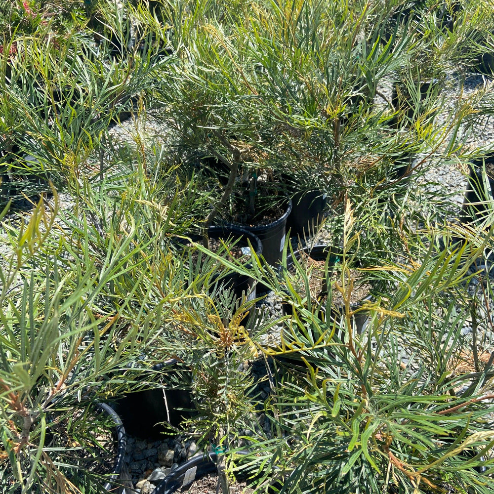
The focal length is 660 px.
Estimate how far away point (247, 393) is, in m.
1.23
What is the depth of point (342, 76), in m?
1.33
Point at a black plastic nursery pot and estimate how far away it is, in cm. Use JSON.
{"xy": [332, 262], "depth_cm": 187.0}
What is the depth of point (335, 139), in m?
1.37
